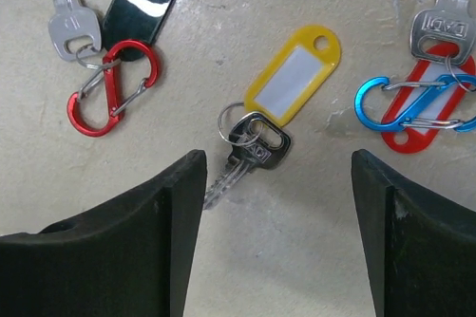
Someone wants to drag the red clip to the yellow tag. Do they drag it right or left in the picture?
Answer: right
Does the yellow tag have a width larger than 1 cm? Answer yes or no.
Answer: Yes
